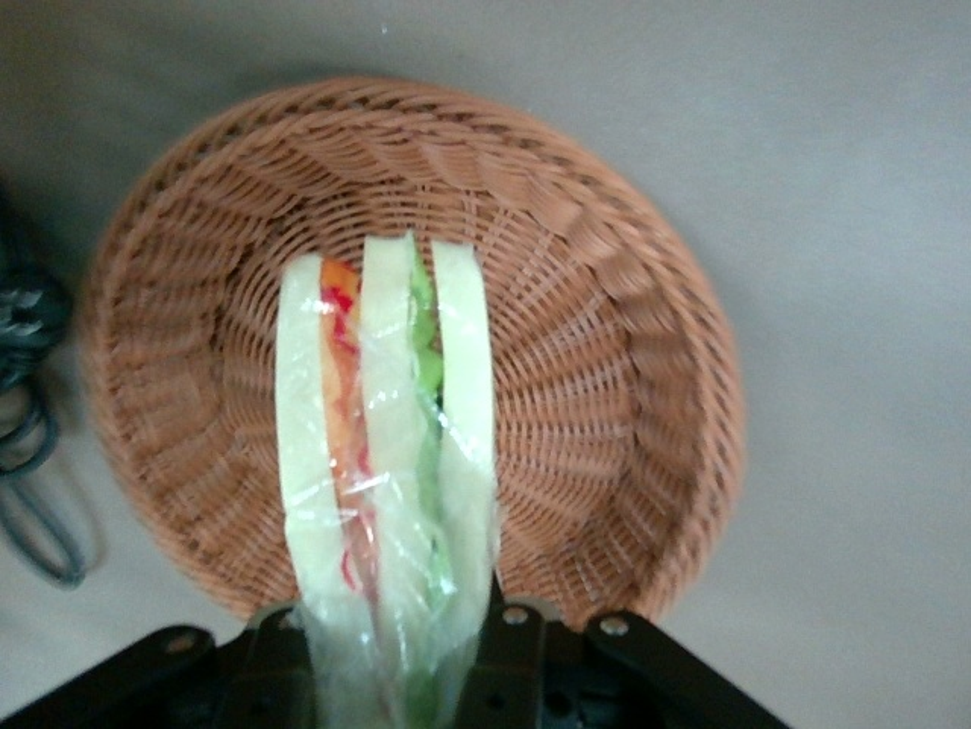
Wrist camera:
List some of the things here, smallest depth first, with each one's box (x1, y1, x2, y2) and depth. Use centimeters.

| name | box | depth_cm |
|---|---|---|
| brown wicker basket | [82, 79, 743, 626] | 27.8 |
| black coiled cable | [0, 187, 85, 588] | 29.4 |

